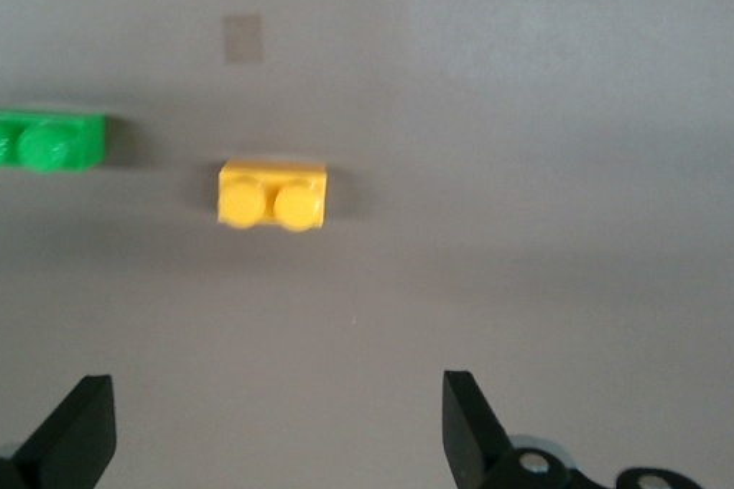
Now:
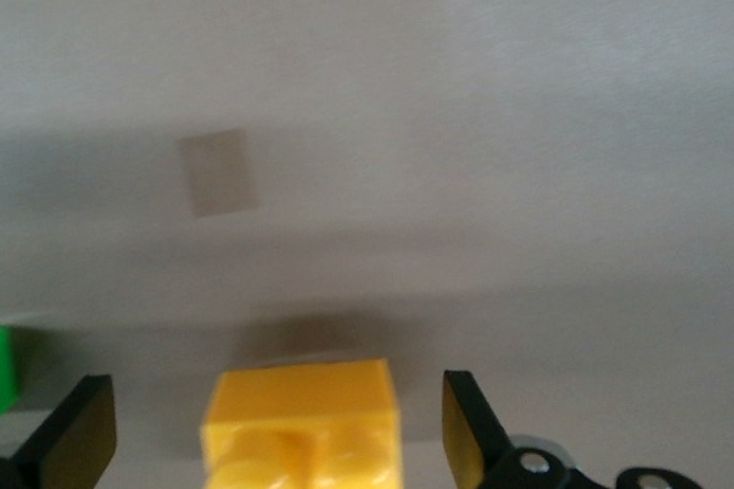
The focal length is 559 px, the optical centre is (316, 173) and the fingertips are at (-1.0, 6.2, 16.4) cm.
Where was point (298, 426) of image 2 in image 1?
[272, 178]
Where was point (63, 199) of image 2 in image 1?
[148, 42]
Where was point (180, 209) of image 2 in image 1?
[218, 57]
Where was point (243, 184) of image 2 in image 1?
[257, 48]
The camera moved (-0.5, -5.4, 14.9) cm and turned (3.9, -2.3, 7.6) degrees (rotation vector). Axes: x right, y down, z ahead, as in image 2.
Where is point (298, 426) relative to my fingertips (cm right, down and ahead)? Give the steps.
Same point in image 1: (272, 178)
Lens distortion: small
Without the rotation = (272, 178) rotated by (-3.9, 2.3, -7.6) degrees = (298, 220)
Parallax in y = 220 - 426 = -206 px
Pixels from centre = 220 - 173 = 47 px
Depth = (focal length * move down - pixels from centre * move ahead) / parallax = (559 * (-5.4) - 47 * 14.9) / (-206) = (-3018.6 - 700.3) / (-206) = -3718.9 / (-206) = 18.1 cm
Right of the camera = (x - centre x) * depth / focal length = (298 - 316) * 18.1 / 559 = -0.6 cm
Down from the camera = (y - centre y) * depth / focal length = (426 - 173) * 18.1 / 559 = 8.2 cm
Offset = (right, down, depth) - fingertips = (-0.6, 8.2, 18.1) - (-1.0, 6.2, 16.4) = (0.4, 2.0, 1.7) cm
Is that point where the fingertips would close? no
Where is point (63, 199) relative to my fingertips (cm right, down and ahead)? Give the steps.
Same point in image 1: (148, 42)
Lens distortion: small
Without the rotation = (148, 42) rotated by (-3.9, 2.3, -7.6) degrees = (161, 104)
Parallax in x = 161 - 63 = 98 px
Pixels from centre = 161 - 316 = -155 px
Depth = (focal length * move right - pixels from centre * move ahead) / parallax = (559 * (-0.5) - (-155) * 14.9) / 98 = (-279.5 - (-2309.5)) / 98 = 2030 / 98 = 20.7 cm
Right of the camera = (x - centre x) * depth / focal length = (63 - 316) * 20.7 / 559 = -9.4 cm
Down from the camera = (y - centre y) * depth / focal length = (199 - 173) * 20.7 / 559 = 1.0 cm
Offset = (right, down, depth) - fingertips = (-9.4, 1.0, 20.7) - (-1.0, 6.2, 16.4) = (-8.4, -5.2, 4.3) cm
Is that point where the fingertips would close? no
